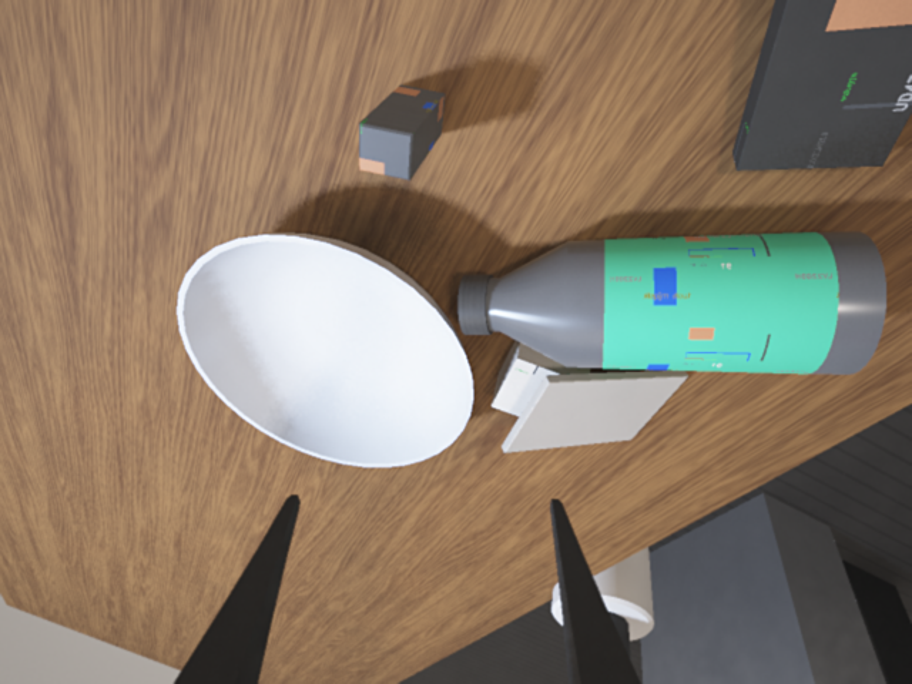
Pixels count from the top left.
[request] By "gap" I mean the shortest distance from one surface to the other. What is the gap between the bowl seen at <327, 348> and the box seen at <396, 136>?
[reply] Approximately 44mm.
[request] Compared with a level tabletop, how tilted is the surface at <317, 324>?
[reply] Approximately 0 degrees.
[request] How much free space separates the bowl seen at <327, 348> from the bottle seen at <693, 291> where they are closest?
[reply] Approximately 4mm.
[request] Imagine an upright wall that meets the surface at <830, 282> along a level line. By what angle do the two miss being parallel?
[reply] Approximately 39 degrees.
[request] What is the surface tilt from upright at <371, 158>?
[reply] Approximately 90 degrees.
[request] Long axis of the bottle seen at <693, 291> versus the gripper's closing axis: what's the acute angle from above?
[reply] Approximately 9 degrees.
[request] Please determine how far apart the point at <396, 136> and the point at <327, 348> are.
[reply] Approximately 182mm.
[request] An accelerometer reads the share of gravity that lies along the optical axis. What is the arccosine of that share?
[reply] Approximately 42 degrees.
